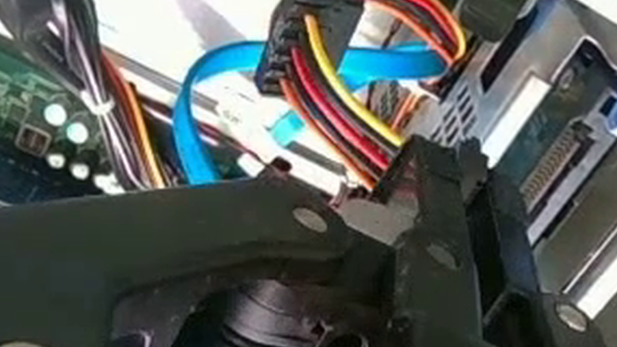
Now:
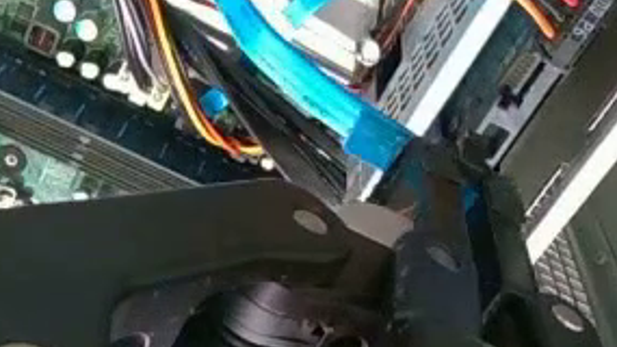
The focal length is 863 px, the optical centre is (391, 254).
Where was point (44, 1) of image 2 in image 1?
[35, 104]
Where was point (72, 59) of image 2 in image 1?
[63, 160]
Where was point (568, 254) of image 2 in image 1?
out of view
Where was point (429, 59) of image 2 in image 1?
hidden
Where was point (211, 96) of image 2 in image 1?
hidden
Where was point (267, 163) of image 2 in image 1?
hidden
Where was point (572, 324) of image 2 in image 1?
on the gripper
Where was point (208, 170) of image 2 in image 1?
hidden
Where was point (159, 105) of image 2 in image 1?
hidden
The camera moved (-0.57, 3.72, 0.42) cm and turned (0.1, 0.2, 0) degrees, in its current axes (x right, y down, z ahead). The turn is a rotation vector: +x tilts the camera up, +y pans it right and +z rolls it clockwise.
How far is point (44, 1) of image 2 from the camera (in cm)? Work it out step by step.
Same point in image 1: (35, 104)
Lens distortion: small
Without the rotation = (35, 104) rotated by (-0.1, -0.2, 0) degrees = (32, 105)
Parallax in y = 105 - 1 = 104 px
Pixels from centre = 105 - 254 = -149 px
Depth = (focal length * move down - pixels from centre * move ahead) / parallax = (863 * 3.72 - (-149) * 0.42) / 104 = (3210.36 - (-62.58)) / 104 = 3272.94 / 104 = 31.5 cm
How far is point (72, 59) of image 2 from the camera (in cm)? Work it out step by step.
Same point in image 1: (63, 160)
Lens distortion: small
Without the rotation = (63, 160) rotated by (-0.1, -0.2, 0) degrees = (60, 161)
Parallax in y = 161 - 59 = 102 px
Pixels from centre = 161 - 254 = -93 px
Depth = (focal length * move down - pixels from centre * move ahead) / parallax = (863 * 3.72 - (-93) * 0.42) / 102 = (3210.36 - (-39.06)) / 102 = 3249.42 / 102 = 31.9 cm
